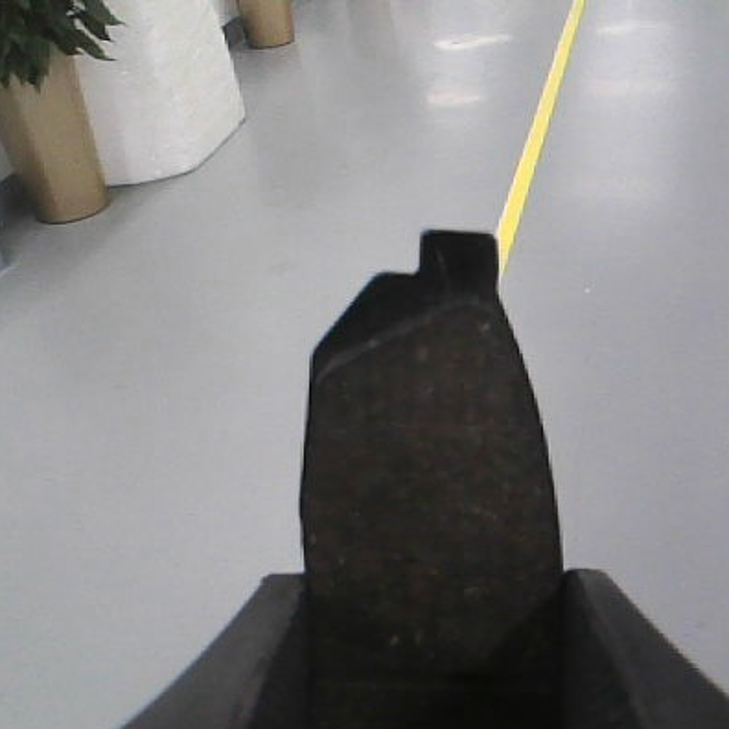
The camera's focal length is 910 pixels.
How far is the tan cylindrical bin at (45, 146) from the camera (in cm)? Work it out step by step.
True size ≈ 26.1 cm
Edge pixels: (11, 162), (88, 128)
Size in pixels = √((88 − 11)² + (162 − 128)²) = 84 px
Distance from the camera = focal length × true size / size in pixels = 910 × 26.1 / 84 = 282.8 cm
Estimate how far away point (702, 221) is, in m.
2.471
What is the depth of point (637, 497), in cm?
162.3
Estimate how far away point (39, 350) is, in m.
2.305
